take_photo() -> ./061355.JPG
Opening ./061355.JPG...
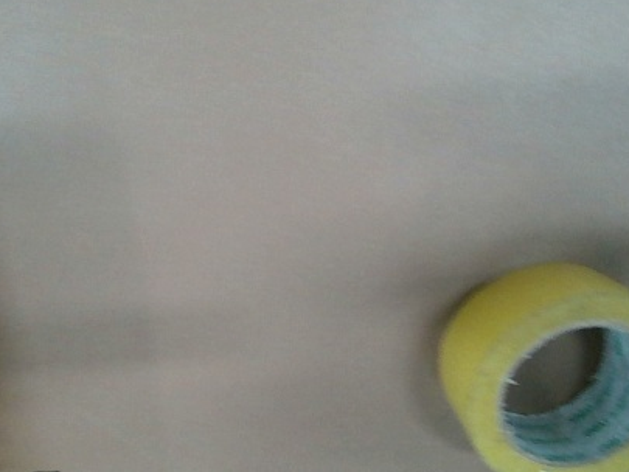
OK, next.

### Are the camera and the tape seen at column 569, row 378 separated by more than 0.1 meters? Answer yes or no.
Yes.

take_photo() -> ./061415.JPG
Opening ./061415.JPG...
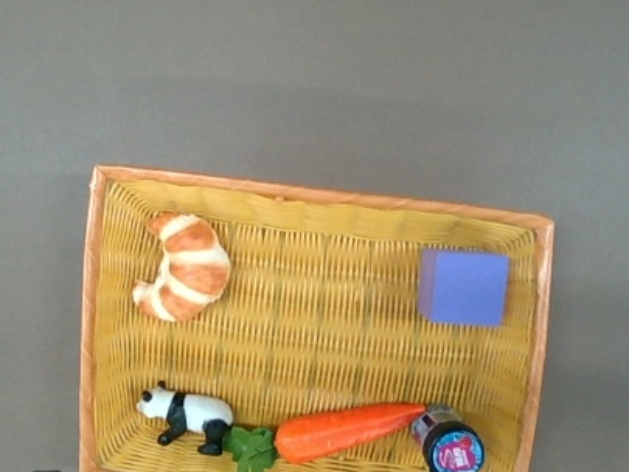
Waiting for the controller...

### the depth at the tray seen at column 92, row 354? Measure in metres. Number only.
0.513

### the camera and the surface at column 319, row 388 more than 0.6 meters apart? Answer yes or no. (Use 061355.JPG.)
No.

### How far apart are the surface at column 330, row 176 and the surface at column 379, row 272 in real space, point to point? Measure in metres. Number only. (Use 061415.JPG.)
0.102

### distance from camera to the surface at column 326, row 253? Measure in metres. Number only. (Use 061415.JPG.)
0.572

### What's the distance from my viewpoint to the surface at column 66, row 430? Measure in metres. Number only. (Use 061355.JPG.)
0.323

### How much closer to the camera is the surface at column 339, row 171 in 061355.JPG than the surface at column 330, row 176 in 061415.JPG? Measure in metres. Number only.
0.273

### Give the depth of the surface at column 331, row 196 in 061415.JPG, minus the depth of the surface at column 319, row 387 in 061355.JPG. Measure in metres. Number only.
0.184

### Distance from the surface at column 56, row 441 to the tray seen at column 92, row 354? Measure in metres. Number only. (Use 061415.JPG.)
0.134

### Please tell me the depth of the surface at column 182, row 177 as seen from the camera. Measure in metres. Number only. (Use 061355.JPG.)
0.297

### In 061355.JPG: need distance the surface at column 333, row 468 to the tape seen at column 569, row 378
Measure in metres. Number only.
0.141

